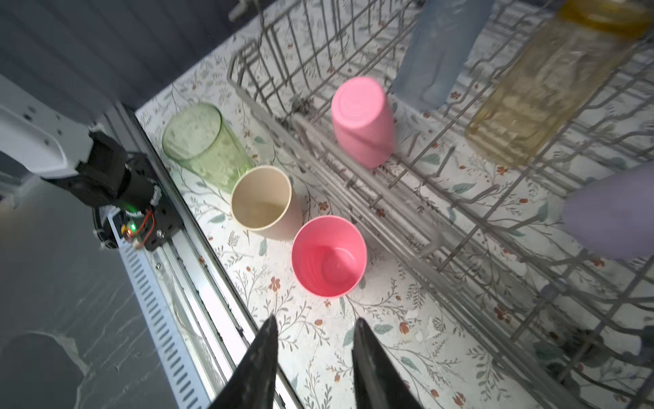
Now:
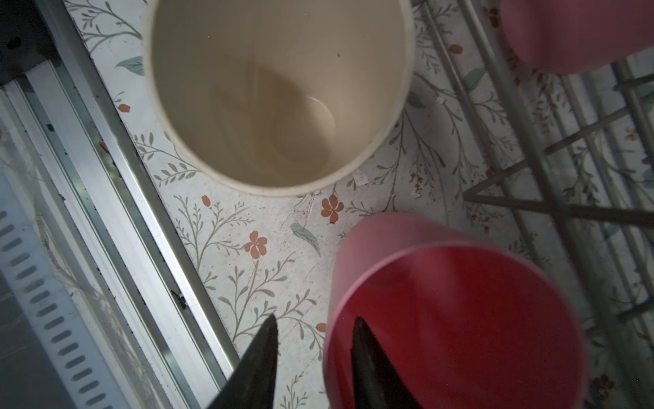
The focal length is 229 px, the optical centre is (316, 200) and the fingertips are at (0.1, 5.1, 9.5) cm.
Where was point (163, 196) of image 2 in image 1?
[228, 272]
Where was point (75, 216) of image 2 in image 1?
[188, 296]
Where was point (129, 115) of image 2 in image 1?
[212, 241]
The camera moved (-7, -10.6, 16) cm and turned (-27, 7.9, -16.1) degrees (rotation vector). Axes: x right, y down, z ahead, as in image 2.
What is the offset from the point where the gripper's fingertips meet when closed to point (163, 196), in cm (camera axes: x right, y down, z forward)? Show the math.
Same point in image 1: (228, 272)
Lens distortion: small, but non-square pixels can throw off triangulation
Depth ≈ 17.5 cm
Right of the camera = (x − centre x) × depth ÷ focal length = (163 − 316) × 17.5 ÷ 229 = -11.7 cm
Down from the camera = (y − centre y) × depth ÷ focal length = (196 − 200) × 17.5 ÷ 229 = -0.3 cm
From the fingertips = (right, down, depth) − fingertips = (-11.7, -0.3, 17.5) − (0.1, 5.1, 9.5) = (-11.8, -5.4, 8.0) cm
Between the fingers? no
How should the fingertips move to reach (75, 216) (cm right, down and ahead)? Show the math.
Same point in image 1: (188, 296)
Lens distortion: small, but non-square pixels can throw off triangulation
Depth ≈ 17.6 cm
Right of the camera ≈ -18.6 cm
Down from the camera ≈ 1.1 cm
From the fingertips = (right, down, depth) − fingertips = (-18.6, 1.1, 17.6) − (0.1, 5.1, 9.5) = (-18.7, -4.0, 8.1) cm
Between the fingers? no
